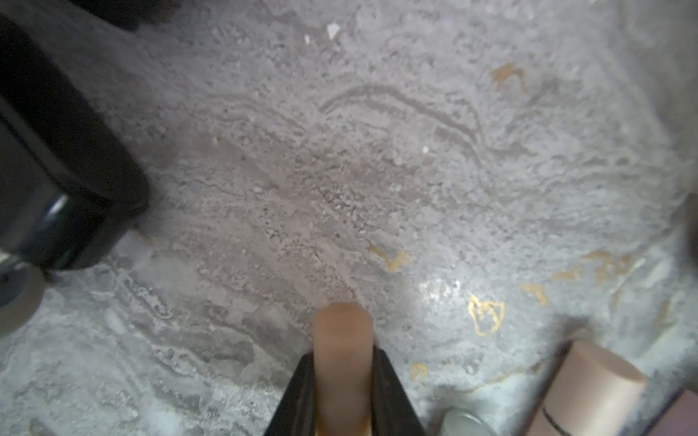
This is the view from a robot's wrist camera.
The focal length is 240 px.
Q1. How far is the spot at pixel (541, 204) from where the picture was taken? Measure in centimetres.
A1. 7.9

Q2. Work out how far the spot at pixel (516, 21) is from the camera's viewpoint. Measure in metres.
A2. 0.066

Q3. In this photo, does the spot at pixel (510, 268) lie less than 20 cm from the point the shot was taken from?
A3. Yes.

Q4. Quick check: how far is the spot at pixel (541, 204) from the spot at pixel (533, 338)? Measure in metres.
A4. 0.048

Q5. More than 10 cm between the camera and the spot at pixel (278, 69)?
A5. No.

